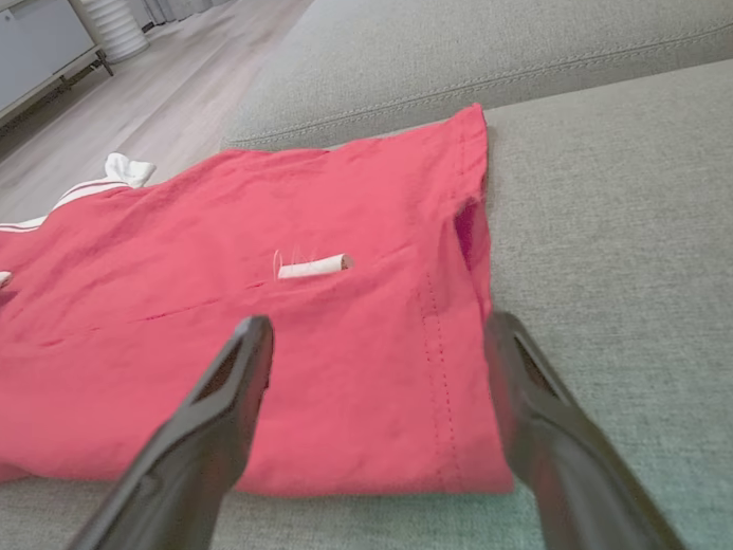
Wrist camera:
What distance is pixel (341, 90) from the camera at?
a) 509mm
b) 102mm
c) 174mm
d) 298mm

a

how far is it pixel (17, 469) to pixel (272, 237)
a) 136mm
b) 196mm

a

From this vantage point, how far off is pixel (232, 171)?
a) 151mm
b) 223mm
c) 329mm
d) 485mm

c

Who is nearer to the camera, pixel (272, 237) or pixel (455, 519)?
a) pixel (455, 519)
b) pixel (272, 237)

a

